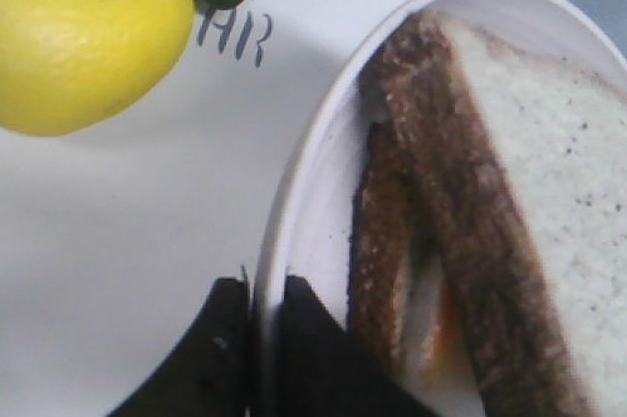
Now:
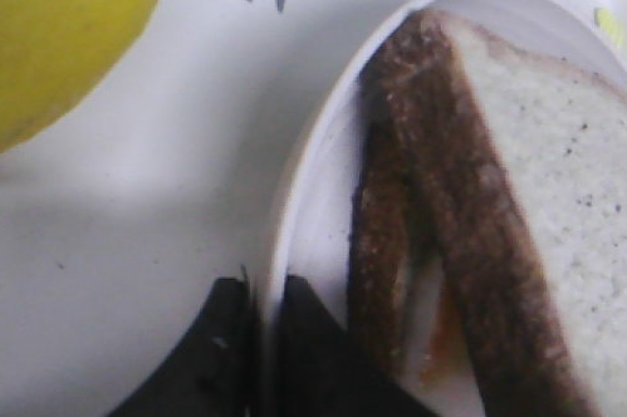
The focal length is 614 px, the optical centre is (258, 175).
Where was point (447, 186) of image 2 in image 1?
moved
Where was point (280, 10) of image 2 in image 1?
[258, 67]
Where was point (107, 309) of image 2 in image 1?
[141, 227]
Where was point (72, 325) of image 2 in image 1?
[122, 231]
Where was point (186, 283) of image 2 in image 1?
[188, 221]
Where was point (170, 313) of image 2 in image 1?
[177, 237]
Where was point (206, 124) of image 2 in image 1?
[207, 130]
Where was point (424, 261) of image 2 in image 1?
moved
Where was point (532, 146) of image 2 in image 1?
moved
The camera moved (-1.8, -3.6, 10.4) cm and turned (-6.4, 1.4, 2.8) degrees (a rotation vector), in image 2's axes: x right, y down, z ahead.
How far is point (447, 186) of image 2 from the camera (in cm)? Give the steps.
Same point in image 1: it moved, so can't triangulate
Depth ≈ 13.8 cm
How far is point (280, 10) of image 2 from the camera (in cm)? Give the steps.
Same point in image 1: (258, 67)
Lens distortion: small
Without the rotation = (258, 67) rotated by (6.4, -1.4, -2.8) degrees = (236, -5)
Shift in x = 236 - 280 = -44 px
Pixels from centre = 236 - 258 = -22 px
Depth = (focal length · move right - pixels from centre · move ahead) / shift = (614 · (-1.8) - (-22) · 10.4) / (-44) = (-1105.2 - (-228.8)) / (-44) = -876.4 / (-44) = 19.9 cm
